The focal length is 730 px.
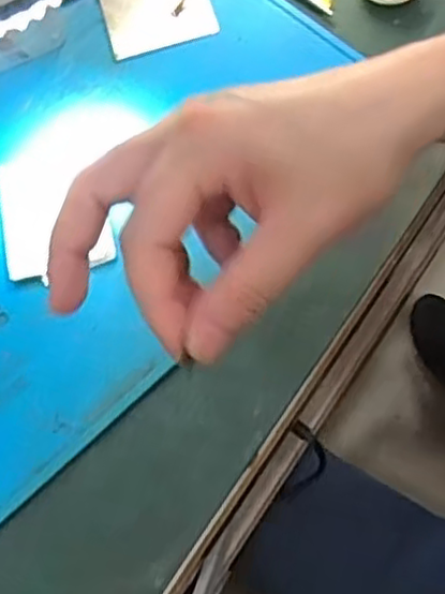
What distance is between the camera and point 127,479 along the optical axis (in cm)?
34.9

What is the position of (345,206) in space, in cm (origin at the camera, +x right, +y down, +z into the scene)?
(4.3, -3.1, 24.6)

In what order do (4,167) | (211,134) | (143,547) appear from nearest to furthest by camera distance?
(211,134)
(143,547)
(4,167)

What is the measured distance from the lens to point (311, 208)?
0.809 feet

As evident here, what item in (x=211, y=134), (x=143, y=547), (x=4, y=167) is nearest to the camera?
(x=211, y=134)

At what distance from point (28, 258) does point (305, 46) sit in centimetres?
20.6

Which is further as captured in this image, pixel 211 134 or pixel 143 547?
pixel 143 547

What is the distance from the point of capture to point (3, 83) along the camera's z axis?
1.485ft

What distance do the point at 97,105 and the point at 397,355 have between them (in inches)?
29.94

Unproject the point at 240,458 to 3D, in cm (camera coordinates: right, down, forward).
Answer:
(1.0, 7.4, 35.3)

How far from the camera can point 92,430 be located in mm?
363

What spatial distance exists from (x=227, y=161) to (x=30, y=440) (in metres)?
0.193

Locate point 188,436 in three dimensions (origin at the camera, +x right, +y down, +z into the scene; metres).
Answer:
(-0.015, 0.064, 0.354)

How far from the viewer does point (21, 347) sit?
1.267ft

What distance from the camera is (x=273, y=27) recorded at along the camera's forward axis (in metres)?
0.439

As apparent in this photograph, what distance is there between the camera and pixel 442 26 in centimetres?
42.4

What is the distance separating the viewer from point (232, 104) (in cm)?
24.0

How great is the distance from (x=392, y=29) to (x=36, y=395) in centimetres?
29.7

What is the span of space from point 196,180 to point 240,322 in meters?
0.053

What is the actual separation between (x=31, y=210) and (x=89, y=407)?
0.113m

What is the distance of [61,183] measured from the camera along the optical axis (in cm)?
41.3

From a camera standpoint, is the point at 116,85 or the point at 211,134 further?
the point at 116,85
